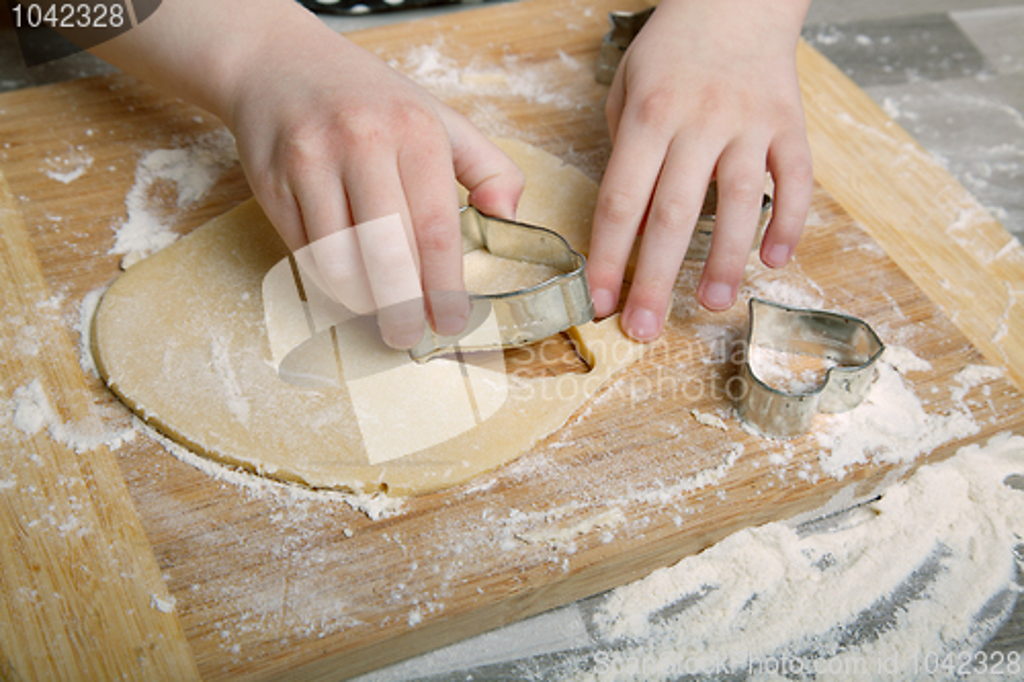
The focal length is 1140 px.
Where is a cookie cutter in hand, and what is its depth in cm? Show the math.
Pixel: (517, 304)
Opposite edges: (416, 361), (570, 246)
Apparent size = √((570 − 416)² + (361 − 246)²) = 192 px
True size ≈ 6.5 cm
Distance = focal length × true size ÷ apparent size = 1140 × 6.5 ÷ 192 = 38.6 cm
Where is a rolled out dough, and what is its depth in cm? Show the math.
Pixel: (330, 429)
Opposite edges: (97, 359), (629, 363)
Apparent size = √((629 − 97)² + (363 − 359)²) = 532 px
True size ≈ 18.2 cm
Distance = focal length × true size ÷ apparent size = 1140 × 18.2 ÷ 532 = 39.0 cm
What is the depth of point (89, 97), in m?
0.500
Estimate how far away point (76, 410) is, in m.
0.388
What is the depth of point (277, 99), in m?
0.398
